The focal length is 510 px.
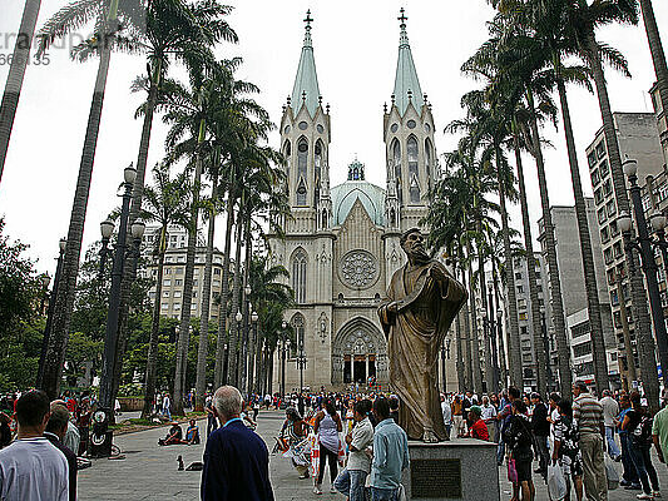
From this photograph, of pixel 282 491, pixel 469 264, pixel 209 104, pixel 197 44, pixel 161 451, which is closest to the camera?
pixel 282 491

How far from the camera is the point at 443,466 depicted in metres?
5.58

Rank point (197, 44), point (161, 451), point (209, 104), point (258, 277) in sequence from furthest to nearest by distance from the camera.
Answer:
point (258, 277), point (209, 104), point (197, 44), point (161, 451)

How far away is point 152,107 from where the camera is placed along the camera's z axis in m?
19.0

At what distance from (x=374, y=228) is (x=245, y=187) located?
34.8 metres

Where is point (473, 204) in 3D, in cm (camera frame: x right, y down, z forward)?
(877, -288, 3217)

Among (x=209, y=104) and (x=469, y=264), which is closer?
(x=209, y=104)

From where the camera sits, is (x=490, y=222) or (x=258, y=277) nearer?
(x=490, y=222)

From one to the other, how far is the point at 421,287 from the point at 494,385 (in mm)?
30891

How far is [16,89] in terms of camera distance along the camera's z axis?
1176 centimetres

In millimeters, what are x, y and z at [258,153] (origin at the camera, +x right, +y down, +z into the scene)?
(-4193, -5415, 28448)

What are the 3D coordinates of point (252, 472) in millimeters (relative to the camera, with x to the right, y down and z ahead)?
(-486, 1328, 3046)

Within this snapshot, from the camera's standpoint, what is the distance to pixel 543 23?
58.1 feet

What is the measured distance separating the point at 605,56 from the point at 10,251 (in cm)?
2614

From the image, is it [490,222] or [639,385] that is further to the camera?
[490,222]

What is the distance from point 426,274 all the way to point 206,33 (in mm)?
17311

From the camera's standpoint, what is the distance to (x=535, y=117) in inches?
838

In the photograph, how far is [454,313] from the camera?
6.31m

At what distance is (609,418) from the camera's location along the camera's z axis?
11484mm

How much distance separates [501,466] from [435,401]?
7.32 metres

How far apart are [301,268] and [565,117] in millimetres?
43544

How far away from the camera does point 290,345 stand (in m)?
56.2

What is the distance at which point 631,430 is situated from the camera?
8358 millimetres
